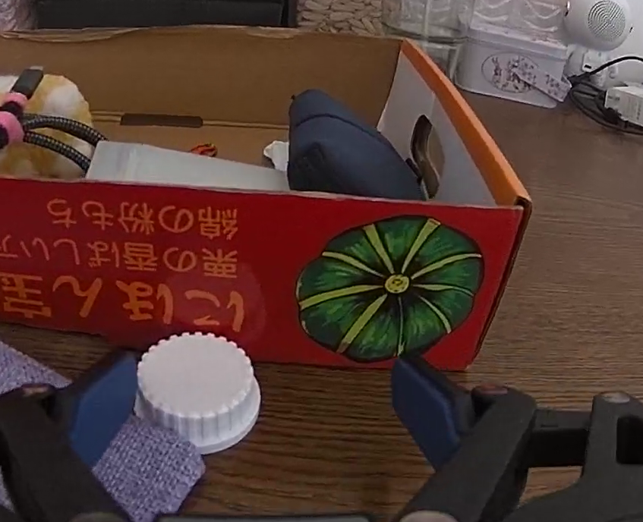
the spot at x=275, y=71 distance from lens: 36 centimeters.
d_depth(the spot at x=519, y=43, the spot at x=72, y=114): 22 centimeters.
the spot at x=278, y=498 camera depth: 16 centimeters.
the spot at x=519, y=43 to the spot at x=278, y=498 straight line: 48 centimeters.
camera-to-spot at x=567, y=12 distance: 55 centimeters.
